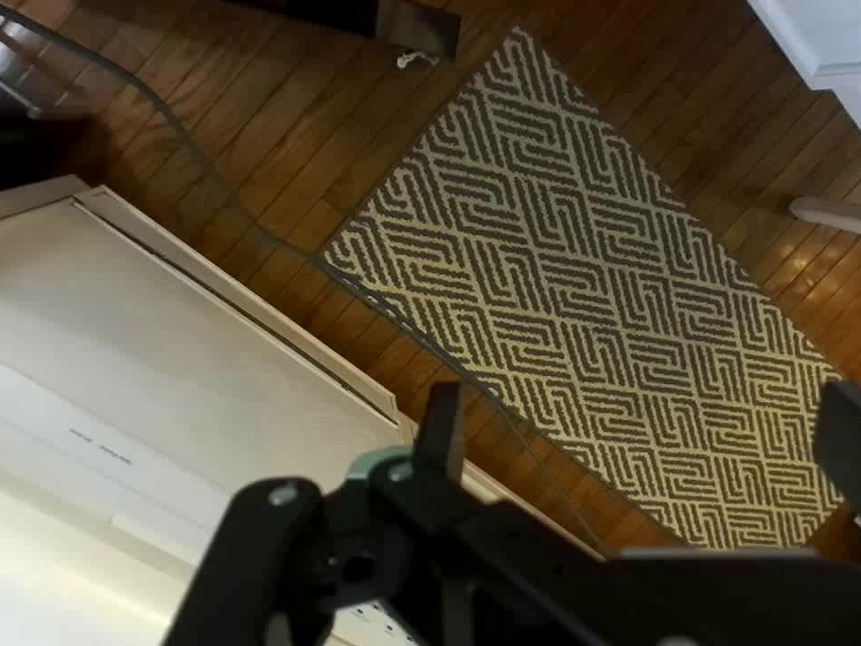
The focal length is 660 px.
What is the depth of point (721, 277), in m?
1.542
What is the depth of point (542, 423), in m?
1.531
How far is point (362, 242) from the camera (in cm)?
131.5
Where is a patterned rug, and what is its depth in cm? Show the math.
Location: (526, 240)
Opposite edges: (537, 426), (705, 231)
Span in pixels = √((705 - 537)² + (426 - 231)²) = 257 px
Real span ≈ 59.1 cm
Distance from the camera = focal length × real span / span in pixels = 660 × 59.1 / 257 = 151.8 cm
